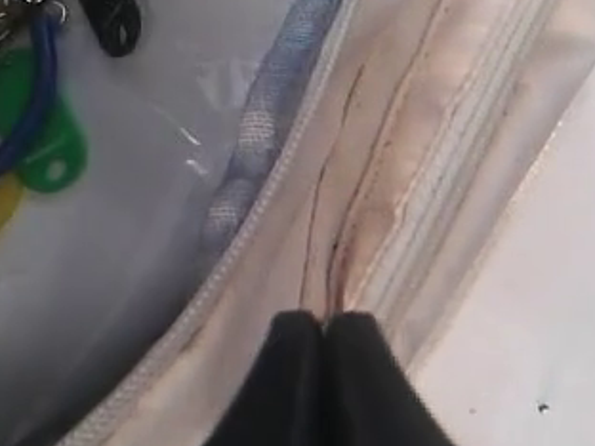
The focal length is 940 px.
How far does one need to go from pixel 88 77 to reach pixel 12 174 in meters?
0.040

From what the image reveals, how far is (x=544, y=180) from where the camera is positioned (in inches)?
13.02

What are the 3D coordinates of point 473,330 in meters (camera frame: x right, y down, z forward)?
(0.059, 0.036, 0.321)

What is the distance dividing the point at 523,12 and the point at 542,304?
14.3 centimetres

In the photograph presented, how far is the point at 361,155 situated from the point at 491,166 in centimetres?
3.1

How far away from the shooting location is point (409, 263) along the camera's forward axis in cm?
19.2

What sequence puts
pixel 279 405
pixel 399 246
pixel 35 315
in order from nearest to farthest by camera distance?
pixel 279 405 → pixel 399 246 → pixel 35 315

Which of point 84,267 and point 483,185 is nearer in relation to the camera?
point 483,185

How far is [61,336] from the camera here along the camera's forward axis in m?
0.303

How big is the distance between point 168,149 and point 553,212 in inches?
5.32

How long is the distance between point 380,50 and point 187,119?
0.407 ft

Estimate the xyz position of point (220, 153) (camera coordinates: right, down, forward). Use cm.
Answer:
(-2.5, -2.3, 30.3)

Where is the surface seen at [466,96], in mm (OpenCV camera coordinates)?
(36, -27, 199)

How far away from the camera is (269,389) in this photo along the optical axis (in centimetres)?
9.7

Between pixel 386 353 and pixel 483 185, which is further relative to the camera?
pixel 483 185

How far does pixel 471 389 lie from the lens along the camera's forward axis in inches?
12.49

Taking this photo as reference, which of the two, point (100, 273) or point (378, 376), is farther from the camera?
point (100, 273)

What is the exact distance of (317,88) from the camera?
169 millimetres

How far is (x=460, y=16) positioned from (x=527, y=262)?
142 mm

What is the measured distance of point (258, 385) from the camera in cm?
9.8

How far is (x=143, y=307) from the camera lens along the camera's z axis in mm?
303

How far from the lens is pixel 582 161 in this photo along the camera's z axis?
33.2 cm

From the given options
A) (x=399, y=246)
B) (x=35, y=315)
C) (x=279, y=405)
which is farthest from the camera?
(x=35, y=315)
